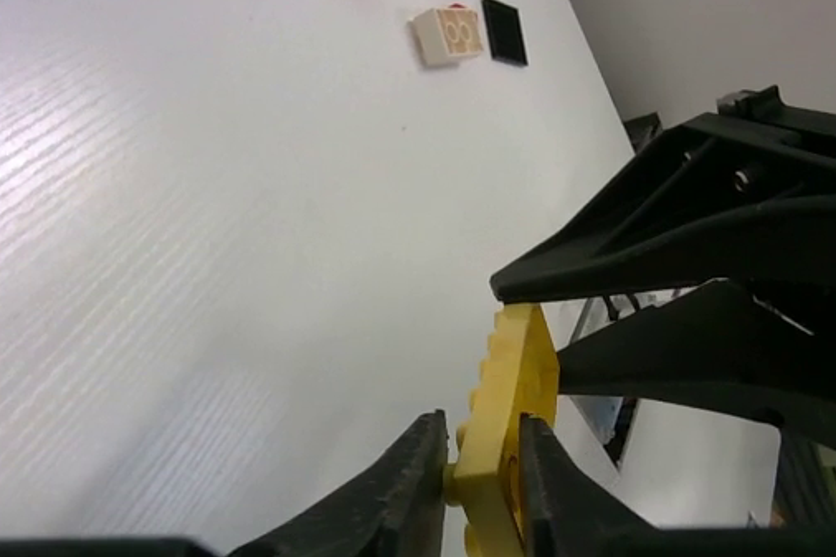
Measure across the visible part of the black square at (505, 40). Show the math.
Physical size ≈ 4.8 cm
Edges: (499, 3), (510, 63)
Apparent size = sqrt((510 - 499)^2 + (63 - 3)^2) = 61 px
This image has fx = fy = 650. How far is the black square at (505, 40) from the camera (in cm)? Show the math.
Depth = focal length * physical size / apparent size = 650 * 4.8 / 61 = 51.1 cm
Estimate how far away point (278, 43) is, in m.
0.349
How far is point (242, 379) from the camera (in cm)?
31.5
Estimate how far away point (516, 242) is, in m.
0.523
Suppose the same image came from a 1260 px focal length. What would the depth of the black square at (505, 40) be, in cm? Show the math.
Depth = focal length * physical size / apparent size = 1260 * 4.8 / 61 = 99.1 cm
